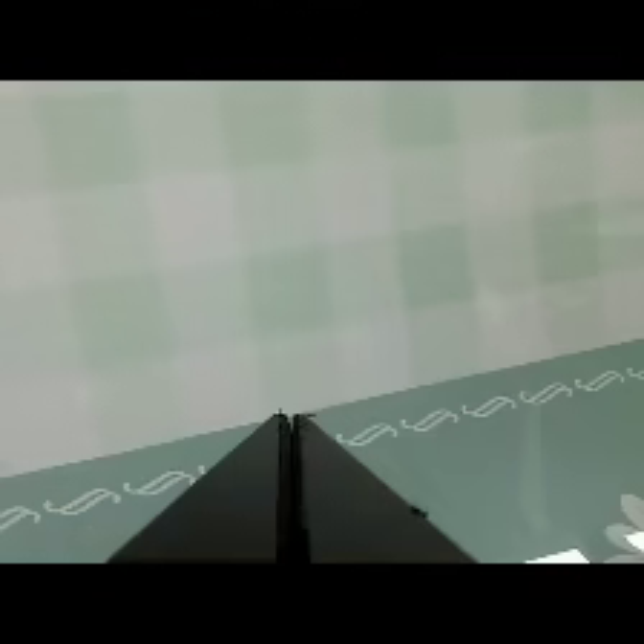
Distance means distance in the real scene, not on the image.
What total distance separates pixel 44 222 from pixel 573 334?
10.82 inches

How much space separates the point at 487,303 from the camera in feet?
1.179

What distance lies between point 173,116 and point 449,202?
0.464 ft

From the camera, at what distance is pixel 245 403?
32.8 cm

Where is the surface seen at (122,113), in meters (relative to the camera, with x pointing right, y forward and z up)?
(-0.077, 0.300, 0.096)

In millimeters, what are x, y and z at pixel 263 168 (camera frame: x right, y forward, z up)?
(-17, 320, 76)

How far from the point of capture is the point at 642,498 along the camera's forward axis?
1.312ft

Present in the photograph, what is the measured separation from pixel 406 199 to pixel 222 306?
10.6 cm

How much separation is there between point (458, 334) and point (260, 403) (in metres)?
0.109

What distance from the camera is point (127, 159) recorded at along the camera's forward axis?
303 millimetres

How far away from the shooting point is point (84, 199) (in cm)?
29.9

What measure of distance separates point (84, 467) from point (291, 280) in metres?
0.127

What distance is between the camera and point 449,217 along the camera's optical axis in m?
0.349

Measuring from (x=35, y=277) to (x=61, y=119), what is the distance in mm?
68

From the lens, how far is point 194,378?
32.0cm

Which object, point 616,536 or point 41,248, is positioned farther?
point 616,536

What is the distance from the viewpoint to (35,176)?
29.3 centimetres

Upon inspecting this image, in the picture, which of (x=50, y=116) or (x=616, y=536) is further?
(x=616, y=536)

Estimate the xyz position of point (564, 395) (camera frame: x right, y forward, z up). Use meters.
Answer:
(0.145, 0.378, -0.034)

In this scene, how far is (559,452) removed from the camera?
38.1cm
